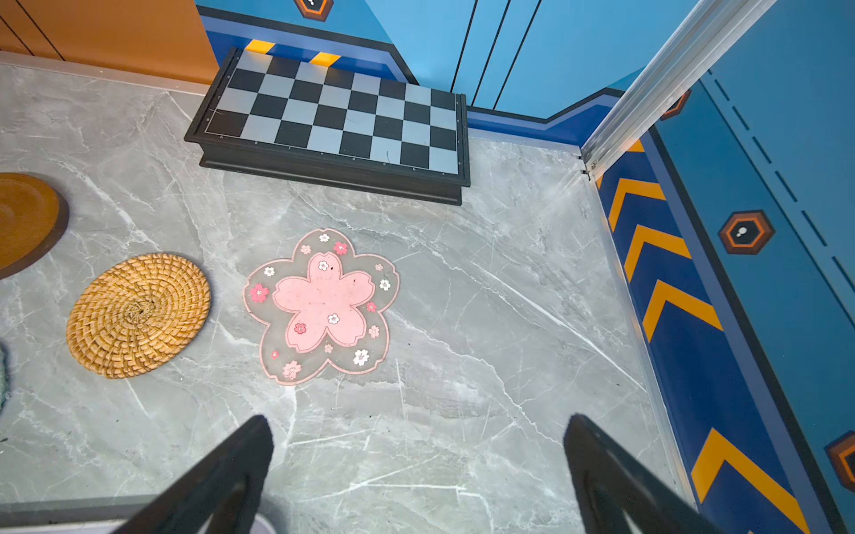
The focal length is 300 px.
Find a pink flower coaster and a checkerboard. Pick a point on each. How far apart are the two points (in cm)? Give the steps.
Pink flower coaster: at (322, 295), depth: about 30.9 cm
Checkerboard: at (289, 103), depth: about 36.5 cm
Difference in the image plane: about 22.0 cm
Depth difference = 36.5 - 30.9 = 5.6 cm
Distance = sqrt(difference in the image plane^2 + depth difference^2) = sqrt(22.0^2 + 5.6^2) = 22.7 cm
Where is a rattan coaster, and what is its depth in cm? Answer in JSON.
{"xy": [140, 312], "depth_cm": 27.0}
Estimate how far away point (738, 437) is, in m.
0.30
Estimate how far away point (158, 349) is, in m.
0.26
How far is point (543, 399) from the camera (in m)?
0.31
